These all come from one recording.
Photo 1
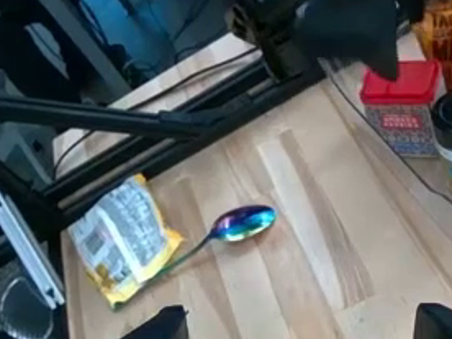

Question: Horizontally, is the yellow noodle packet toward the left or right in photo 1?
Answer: left

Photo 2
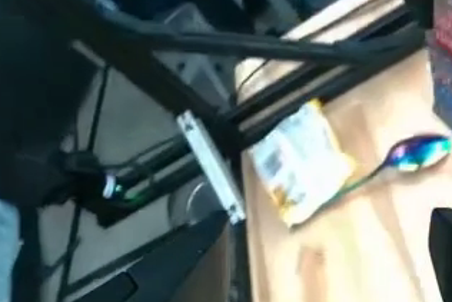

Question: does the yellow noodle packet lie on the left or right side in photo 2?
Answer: right

